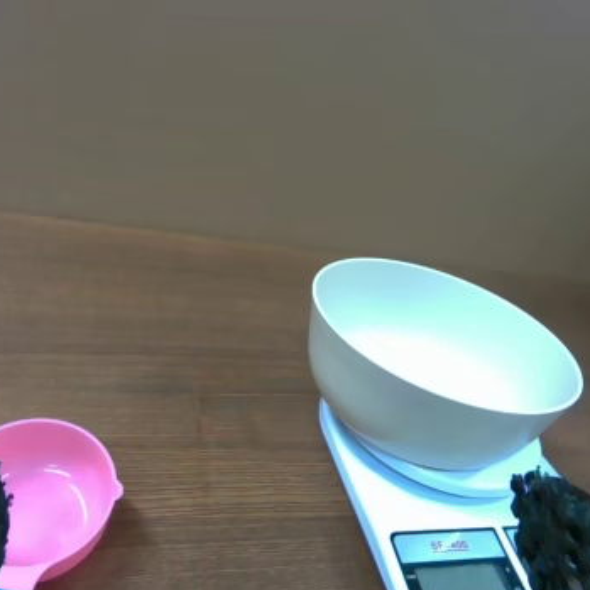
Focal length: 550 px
[request] Is the bowl located at 445,372 right of the gripper or left of it?
[reply] Right, I think.
[request] How deep is the bowl located at 445,372 relative to the fingertips, in the gripper's pointing direction? Round it.
[reply] 27 cm or so.
[request] Aligning with the scale located at 440,524. Lateral correction? Vertical correction? Round it.
[reply] 9 cm right and 17 cm down, roughly.
[request] Along the approach vector, what's the offset from the TCP to the scale located at 440,524? Round it.
[reply] Approx. 14 cm.
